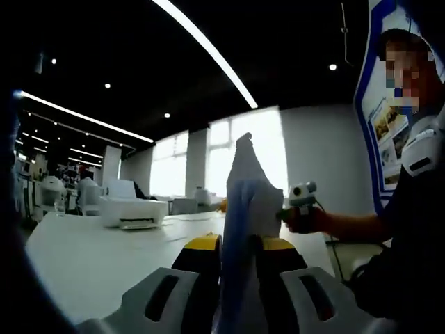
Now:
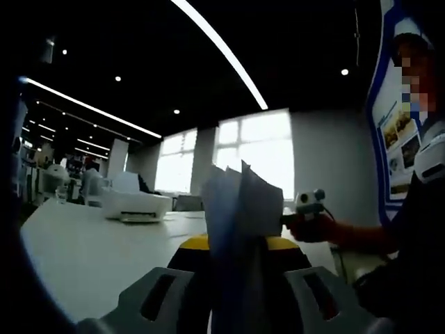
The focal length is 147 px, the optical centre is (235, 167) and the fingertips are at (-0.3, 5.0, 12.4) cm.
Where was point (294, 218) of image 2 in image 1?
[289, 212]
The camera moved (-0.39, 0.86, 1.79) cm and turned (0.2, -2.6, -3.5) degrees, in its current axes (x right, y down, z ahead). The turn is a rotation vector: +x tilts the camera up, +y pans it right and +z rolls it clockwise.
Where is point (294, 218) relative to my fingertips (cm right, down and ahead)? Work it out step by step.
In image 1: (289, 212)
Lens distortion: small
Without the rotation = (289, 212) rotated by (-0.2, 2.6, 3.5) degrees = (294, 217)
Parallax in y = 217 - 218 = -1 px, too small to triangulate
Depth by eye ≈ 31.2 cm
Right of the camera ≈ 13.9 cm
Down from the camera ≈ 12.1 cm
From the fingertips = (right, down, depth) - fingertips = (13.9, 12.1, 31.2) - (-0.3, 5.0, 12.4) = (14.2, 7.1, 18.8) cm
Between the fingers? no
